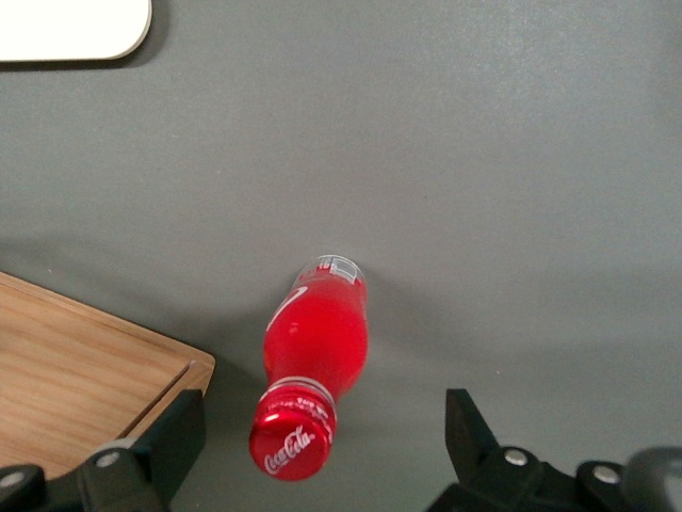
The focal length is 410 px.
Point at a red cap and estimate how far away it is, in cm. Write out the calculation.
Position in the image: (294, 421)
Edge pixels: (254, 419), (331, 438)
Size in the image = √((331 − 254)² + (438 − 419)²) = 79 px
Real size ≈ 2.6 cm
Depth = focal length × real size ÷ size in the image = 410 × 2.6 ÷ 79 = 13.5 cm
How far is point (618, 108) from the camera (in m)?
0.282
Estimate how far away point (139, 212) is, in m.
0.300
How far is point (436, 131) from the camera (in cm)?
28.6
